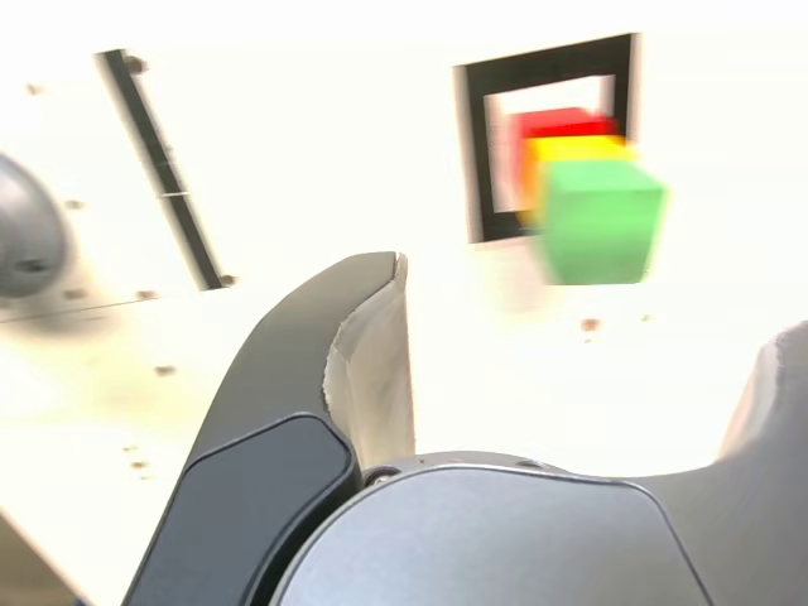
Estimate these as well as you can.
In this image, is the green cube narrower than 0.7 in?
No
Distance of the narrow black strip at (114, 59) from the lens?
10.5 in
